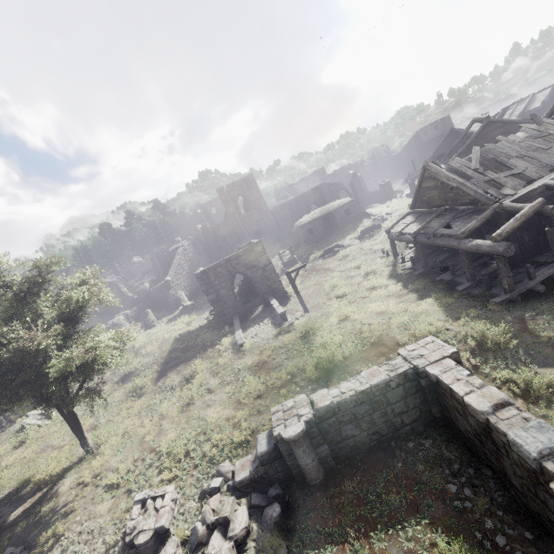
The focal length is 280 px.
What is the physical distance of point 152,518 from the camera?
8.69m

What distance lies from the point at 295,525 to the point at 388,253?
888 inches

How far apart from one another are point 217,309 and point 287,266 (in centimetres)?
1228

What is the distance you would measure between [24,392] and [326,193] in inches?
1632

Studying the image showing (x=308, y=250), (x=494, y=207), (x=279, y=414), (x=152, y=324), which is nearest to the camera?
(x=279, y=414)

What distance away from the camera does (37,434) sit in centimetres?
1745

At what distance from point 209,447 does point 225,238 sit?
34.0 meters

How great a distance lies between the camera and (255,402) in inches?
508

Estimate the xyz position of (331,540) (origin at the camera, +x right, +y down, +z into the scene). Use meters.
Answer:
(1.35, 6.58, 6.95)

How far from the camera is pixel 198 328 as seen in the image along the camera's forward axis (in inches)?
963

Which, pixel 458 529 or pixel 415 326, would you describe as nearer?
pixel 458 529

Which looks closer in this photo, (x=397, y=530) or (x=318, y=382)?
(x=397, y=530)

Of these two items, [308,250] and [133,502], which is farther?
[308,250]

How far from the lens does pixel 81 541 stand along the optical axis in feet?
30.3

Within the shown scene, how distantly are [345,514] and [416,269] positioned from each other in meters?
16.5

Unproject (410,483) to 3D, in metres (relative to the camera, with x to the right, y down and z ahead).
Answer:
(3.59, 5.55, 7.49)

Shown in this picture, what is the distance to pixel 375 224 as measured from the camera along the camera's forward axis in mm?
32911

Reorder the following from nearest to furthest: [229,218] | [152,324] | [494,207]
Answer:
[494,207] → [152,324] → [229,218]

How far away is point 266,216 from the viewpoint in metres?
42.8

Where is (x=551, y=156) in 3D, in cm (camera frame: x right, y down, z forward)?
(1469, -645, 1487)

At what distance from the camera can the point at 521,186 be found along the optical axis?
14.4 meters

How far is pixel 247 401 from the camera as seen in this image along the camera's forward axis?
42.6 feet

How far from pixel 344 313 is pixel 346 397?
838 cm
